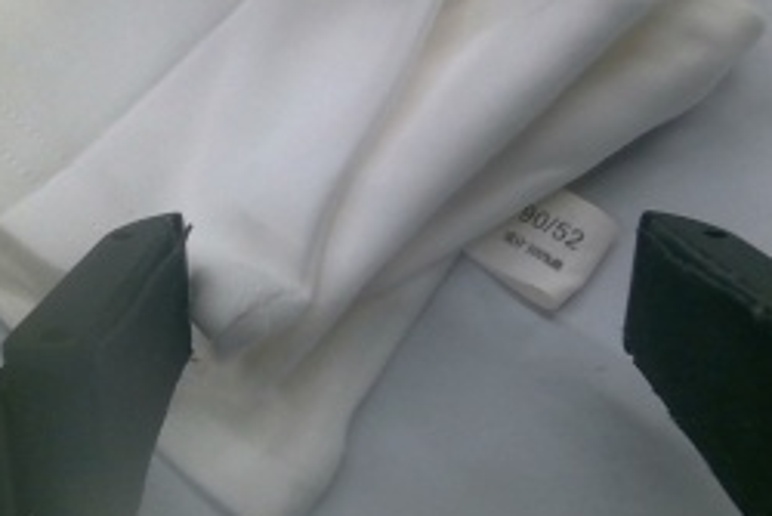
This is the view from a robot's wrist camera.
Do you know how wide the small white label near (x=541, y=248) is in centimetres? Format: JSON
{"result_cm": 1.9}
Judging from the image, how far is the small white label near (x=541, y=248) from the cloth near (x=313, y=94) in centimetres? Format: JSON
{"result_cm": 5.4}
